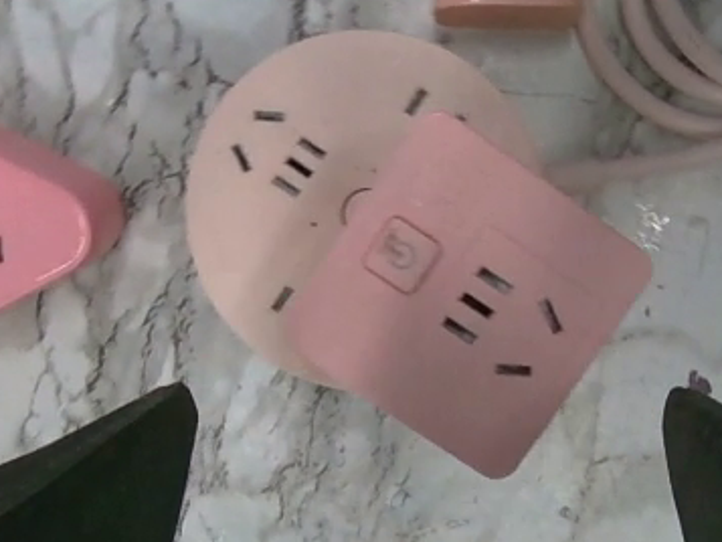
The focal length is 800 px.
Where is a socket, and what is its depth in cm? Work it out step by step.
Position in the image: (292, 150)
Edge pixels: (214, 304), (454, 55)
Size in pixels = √((454 − 214)² + (304 − 55)²) = 346 px
Physical size ≈ 9.6 cm
Distance from the camera = focal length × physical size / size in pixels = 800 × 9.6 / 346 = 22.2 cm
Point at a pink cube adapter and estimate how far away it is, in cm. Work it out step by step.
Position in the image: (468, 294)
Edge pixels: (386, 411), (545, 182)
Size in pixels = √((545 − 386)² + (411 − 182)²) = 279 px
Physical size ≈ 5.8 cm
Distance from the camera = focal length × physical size / size in pixels = 800 × 5.8 / 279 = 16.6 cm
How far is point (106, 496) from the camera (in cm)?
11.2
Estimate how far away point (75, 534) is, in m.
0.103
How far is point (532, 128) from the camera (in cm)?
24.8
